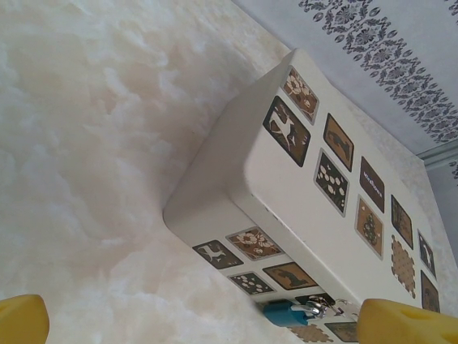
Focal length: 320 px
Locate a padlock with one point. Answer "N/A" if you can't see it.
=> x=285, y=312
